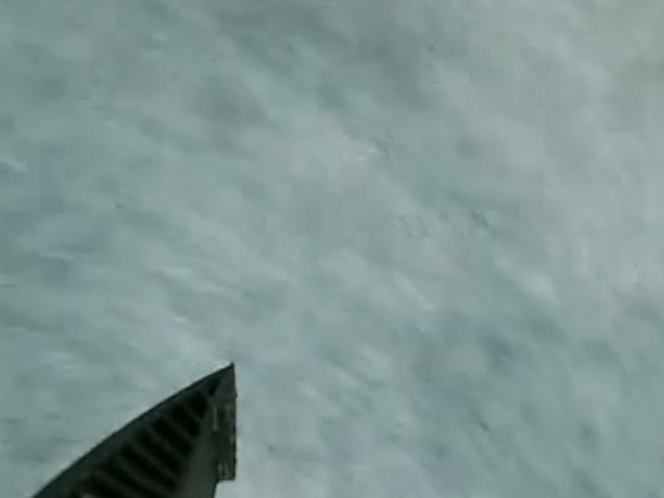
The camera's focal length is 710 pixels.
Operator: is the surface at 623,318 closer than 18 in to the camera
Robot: Yes
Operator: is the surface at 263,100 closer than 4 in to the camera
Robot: No
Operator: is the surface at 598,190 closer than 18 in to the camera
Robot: Yes
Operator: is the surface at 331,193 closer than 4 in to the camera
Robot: No
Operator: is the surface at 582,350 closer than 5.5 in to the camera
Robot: No
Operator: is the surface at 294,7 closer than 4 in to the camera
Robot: No
